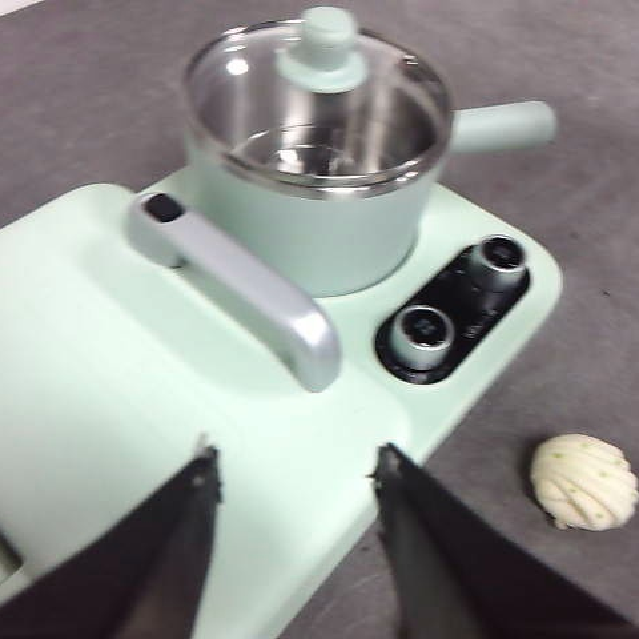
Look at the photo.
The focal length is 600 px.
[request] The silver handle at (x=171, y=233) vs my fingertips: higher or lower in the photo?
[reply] The silver handle at (x=171, y=233) is higher in the photo.
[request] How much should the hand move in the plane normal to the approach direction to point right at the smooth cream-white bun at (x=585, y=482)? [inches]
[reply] You'd move 6.1 inches to the right and 5.1 inches down.
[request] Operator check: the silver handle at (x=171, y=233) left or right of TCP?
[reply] For the silver handle at (x=171, y=233), it's left.
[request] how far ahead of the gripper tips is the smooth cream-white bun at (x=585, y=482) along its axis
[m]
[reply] About 0.178 meters, forward only.
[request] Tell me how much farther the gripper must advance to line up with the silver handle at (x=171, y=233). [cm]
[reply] 19.0 centimeters.
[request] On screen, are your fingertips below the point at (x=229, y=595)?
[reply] No.
